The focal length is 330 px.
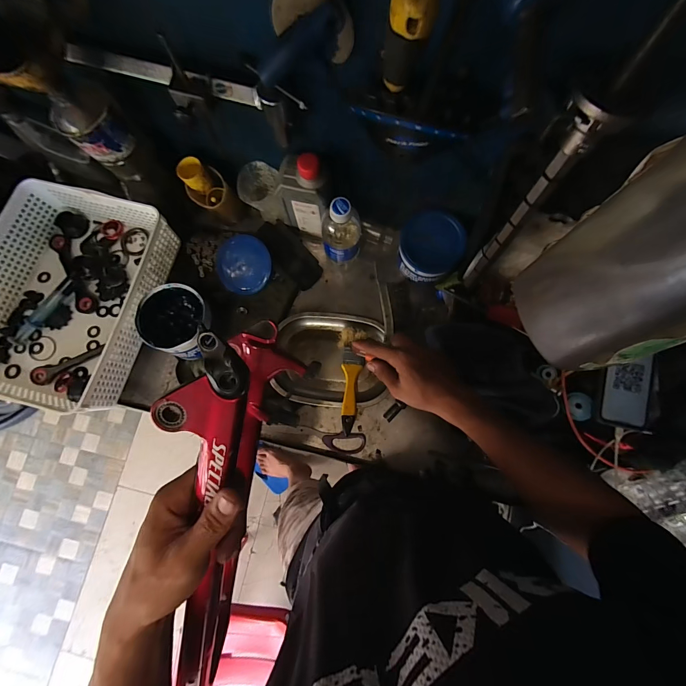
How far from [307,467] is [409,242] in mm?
1059

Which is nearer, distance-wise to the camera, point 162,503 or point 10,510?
point 162,503

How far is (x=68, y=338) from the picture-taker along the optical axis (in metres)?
0.569

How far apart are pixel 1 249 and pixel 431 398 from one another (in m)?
0.696

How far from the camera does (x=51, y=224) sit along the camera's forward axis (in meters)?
0.592

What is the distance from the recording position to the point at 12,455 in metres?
1.419

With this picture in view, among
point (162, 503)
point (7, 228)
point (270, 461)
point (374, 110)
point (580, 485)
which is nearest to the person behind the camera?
point (162, 503)

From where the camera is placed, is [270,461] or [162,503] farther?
[270,461]

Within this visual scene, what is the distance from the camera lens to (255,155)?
1.677 feet

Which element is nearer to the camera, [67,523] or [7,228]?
[7,228]

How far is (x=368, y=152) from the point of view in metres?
0.444

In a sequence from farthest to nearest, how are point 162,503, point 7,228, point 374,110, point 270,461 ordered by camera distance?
point 270,461 → point 7,228 → point 374,110 → point 162,503

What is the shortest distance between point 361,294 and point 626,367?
16.55 inches

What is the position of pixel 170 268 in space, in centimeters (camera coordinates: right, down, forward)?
(-29.8, -13.0, 58.2)

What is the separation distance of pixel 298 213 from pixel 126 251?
1.061ft

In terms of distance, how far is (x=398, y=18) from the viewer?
0.624ft

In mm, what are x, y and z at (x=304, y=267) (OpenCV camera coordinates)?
(-68, -136, 591)

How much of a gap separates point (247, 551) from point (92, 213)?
127.5cm

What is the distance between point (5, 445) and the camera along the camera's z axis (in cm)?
142.1

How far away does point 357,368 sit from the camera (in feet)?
1.807

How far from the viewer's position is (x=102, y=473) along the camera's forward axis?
55.05 inches

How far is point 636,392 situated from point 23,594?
2062 millimetres

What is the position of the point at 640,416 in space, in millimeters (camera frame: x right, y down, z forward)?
(424, 105, 453)
